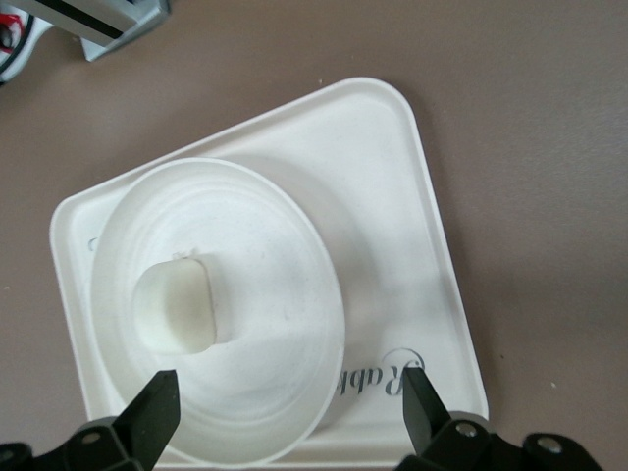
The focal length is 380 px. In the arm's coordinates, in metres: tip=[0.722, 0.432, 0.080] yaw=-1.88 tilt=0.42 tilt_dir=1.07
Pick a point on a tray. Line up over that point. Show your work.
Tray: pixel (340, 147)
Going straight down, the gripper lands at: (346, 329)
Offset right in the picture ≈ -0.003 m
Offset up in the picture ≈ 0.110 m
Picture right, in the arm's axes = (cos(yaw), sin(yaw)) = (cos(-1.88), sin(-1.88)) = (-0.304, -0.953)
Picture up, in the arm's axes = (-sin(yaw), cos(yaw)) = (0.953, -0.304)
Move = offset right × picture right + offset up × picture up = -0.003 × (-0.304, -0.953) + 0.110 × (0.953, -0.304) = (0.106, -0.031) m
Target = tip + move = (0.722, 0.432) + (0.106, -0.031) = (0.828, 0.401) m
Length of the move = √(0.106² + (-0.031)²) = 0.110 m
Lined up to begin with (within 0.02 m)? 0.110 ≥ 0.02, so no
